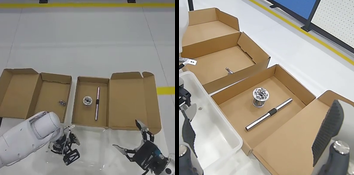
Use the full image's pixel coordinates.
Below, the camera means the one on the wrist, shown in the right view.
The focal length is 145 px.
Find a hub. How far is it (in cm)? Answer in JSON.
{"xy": [258, 96], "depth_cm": 51.4}
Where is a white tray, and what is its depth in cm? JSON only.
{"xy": [217, 129], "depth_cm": 44.5}
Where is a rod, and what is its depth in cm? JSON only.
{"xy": [269, 114], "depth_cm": 50.1}
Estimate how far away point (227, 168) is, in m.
0.390
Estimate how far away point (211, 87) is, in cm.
51.5
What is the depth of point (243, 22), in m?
1.660
